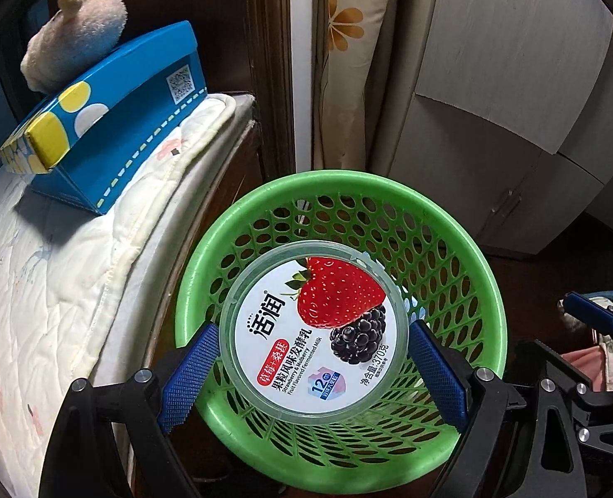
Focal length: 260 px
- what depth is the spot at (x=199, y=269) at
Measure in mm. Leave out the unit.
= 170
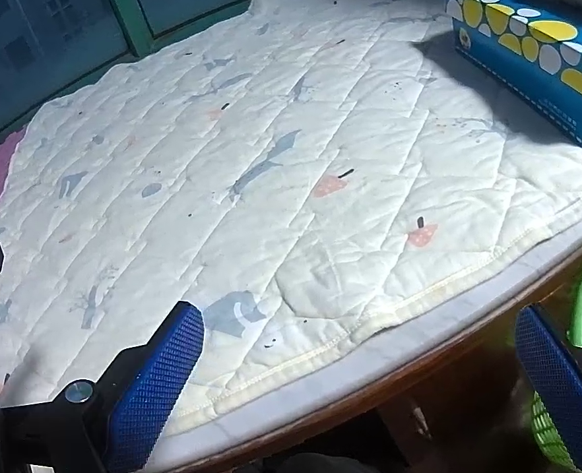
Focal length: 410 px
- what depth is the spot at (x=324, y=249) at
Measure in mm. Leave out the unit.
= 287
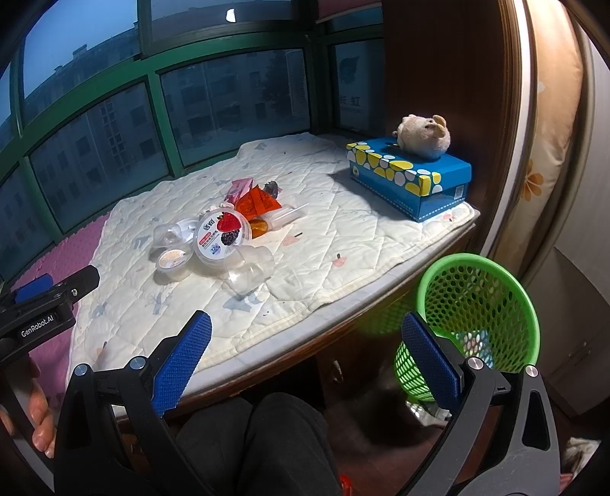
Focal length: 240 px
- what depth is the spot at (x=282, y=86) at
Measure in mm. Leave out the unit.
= 762
